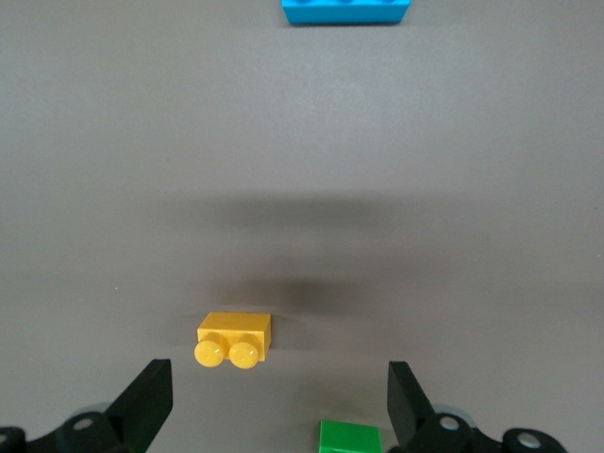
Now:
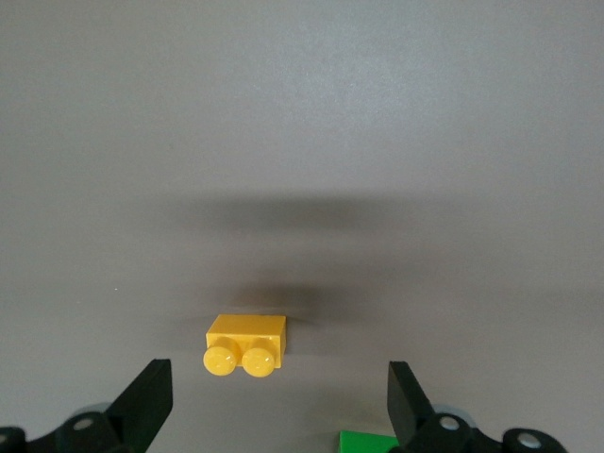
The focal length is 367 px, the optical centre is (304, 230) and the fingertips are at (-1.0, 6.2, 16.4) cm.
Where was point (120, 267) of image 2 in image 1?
[119, 267]
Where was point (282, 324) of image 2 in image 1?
[267, 321]
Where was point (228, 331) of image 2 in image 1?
[218, 327]
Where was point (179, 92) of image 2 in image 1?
[175, 110]
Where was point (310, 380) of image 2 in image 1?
[293, 373]
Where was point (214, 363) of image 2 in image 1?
[204, 356]
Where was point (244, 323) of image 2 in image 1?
[233, 319]
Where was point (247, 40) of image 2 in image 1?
[236, 65]
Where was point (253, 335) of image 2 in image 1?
[240, 331]
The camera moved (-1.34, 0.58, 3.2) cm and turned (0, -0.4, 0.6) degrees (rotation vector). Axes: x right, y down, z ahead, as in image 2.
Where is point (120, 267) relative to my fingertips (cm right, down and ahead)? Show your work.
Match in image 1: (119, 267)
Lens distortion: small
With the camera's turn undone = (119, 267) rotated by (0, 0.4, -0.6) degrees = (123, 269)
Shift in x = 123 - 120 = 3 px, too small to triangulate
Depth ≈ 33.0 cm
Right of the camera ≈ -16.7 cm
Down from the camera ≈ 3.4 cm
Offset = (right, down, depth) - fingertips = (-16.7, 3.4, 33.0) - (-1.0, 6.2, 16.4) = (-15.7, -2.8, 16.6) cm
Between the fingers? no
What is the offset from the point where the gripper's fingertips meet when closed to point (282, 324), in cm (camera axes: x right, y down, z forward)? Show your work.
Match in image 1: (267, 321)
Lens distortion: small, but the point shifts too little to triangulate reliably
Depth ≈ 31.8 cm
Right of the camera = (x - centre x) * depth / focal length = (282 - 304) * 31.8 / 367 = -1.9 cm
Down from the camera = (y - centre y) * depth / focal length = (324 - 230) * 31.8 / 367 = 8.1 cm
Offset = (right, down, depth) - fingertips = (-1.9, 8.1, 31.8) - (-1.0, 6.2, 16.4) = (-0.9, 1.9, 15.4) cm
Between the fingers? no
